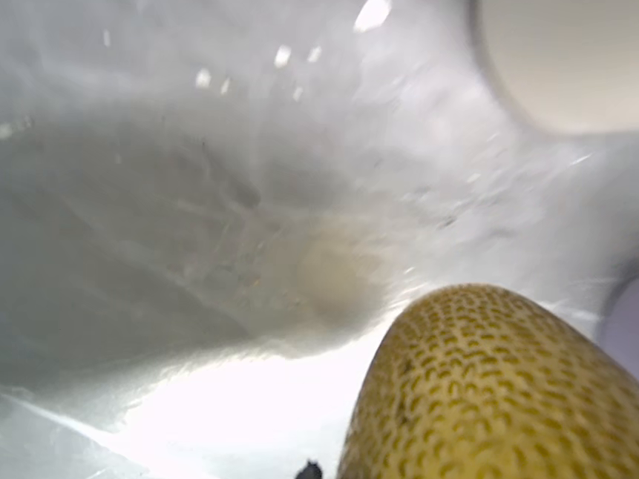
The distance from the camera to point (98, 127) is 158 mm.
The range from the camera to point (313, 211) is 177 mm.
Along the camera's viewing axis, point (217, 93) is 165 mm out.
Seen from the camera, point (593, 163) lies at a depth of 200 mm.
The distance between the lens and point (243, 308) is 175 mm.
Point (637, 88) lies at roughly 128 mm from the camera.
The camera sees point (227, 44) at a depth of 163 mm.
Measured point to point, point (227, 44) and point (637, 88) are 123 mm apart.
